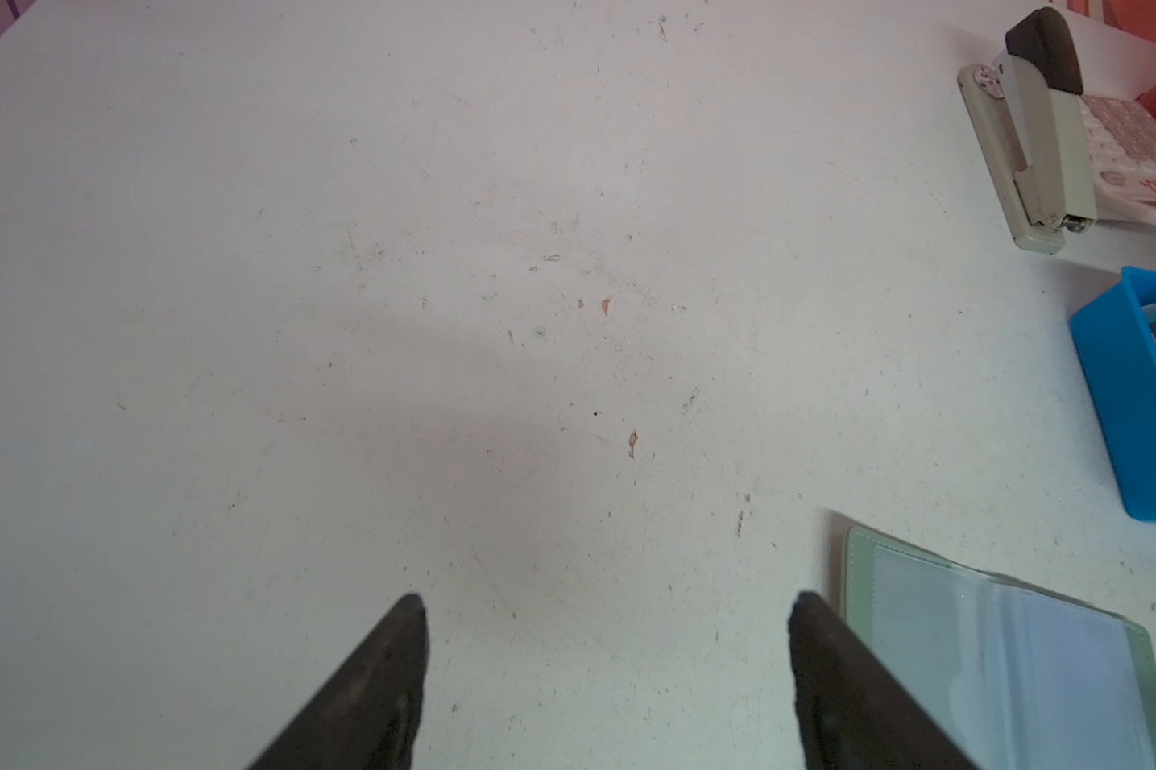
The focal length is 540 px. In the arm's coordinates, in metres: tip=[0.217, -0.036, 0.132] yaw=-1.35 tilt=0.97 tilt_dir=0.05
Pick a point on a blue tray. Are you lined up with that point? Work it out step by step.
Blue tray: at (1155, 464)
Where the gripper would land, going straight down: (525, 630)
Offset right in the picture ≈ 0.300 m
Offset up in the picture ≈ 0.065 m
Picture right, in the arm's axes = (cos(yaw), sin(yaw)) = (cos(-1.35), sin(-1.35)) = (0.219, -0.976)
Picture up, in the arm's axes = (-sin(yaw), cos(yaw)) = (0.976, 0.219)
Move = offset right · picture right + offset up · picture up = 0.300 · (0.219, -0.976) + 0.065 · (0.976, 0.219) = (0.129, -0.279) m
Target = tip + move = (0.217, -0.036) + (0.129, -0.279) = (0.346, -0.315) m
Length of the move = √(0.129² + (-0.279)²) = 0.307 m
Lined up (within 0.02 m)? 0.307 ≥ 0.02, so no
